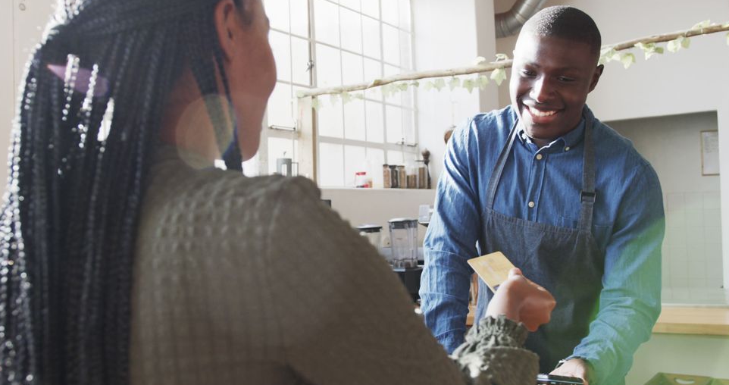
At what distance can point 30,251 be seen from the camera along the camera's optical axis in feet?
2.14

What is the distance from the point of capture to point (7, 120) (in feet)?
8.70

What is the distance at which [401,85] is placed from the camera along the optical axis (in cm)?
355

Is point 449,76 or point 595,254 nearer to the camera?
point 595,254

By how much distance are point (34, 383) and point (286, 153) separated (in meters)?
4.12

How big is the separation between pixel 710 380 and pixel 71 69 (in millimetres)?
2654

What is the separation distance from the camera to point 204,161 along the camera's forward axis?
30.2 inches

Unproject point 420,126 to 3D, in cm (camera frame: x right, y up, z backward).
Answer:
(52, 61, -620)

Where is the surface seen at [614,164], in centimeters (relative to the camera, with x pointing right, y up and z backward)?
(61, 7, -164)

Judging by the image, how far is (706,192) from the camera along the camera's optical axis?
626 centimetres

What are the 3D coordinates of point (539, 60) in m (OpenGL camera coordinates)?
(0.41, 0.31, -1.59)

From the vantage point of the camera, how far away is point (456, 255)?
1679mm

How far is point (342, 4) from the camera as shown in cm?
547

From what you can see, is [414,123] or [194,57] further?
[414,123]

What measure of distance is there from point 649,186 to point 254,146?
1.12 meters

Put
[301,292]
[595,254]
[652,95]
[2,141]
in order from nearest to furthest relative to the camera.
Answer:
[301,292]
[595,254]
[2,141]
[652,95]

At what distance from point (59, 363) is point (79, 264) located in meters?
0.10

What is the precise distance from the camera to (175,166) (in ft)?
2.27

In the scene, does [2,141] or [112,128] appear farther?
[2,141]

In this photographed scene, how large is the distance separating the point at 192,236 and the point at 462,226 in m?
1.19

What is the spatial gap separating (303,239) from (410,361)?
177 mm

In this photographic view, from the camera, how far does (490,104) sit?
6.17 meters

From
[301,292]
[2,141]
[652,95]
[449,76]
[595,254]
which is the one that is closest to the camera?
[301,292]
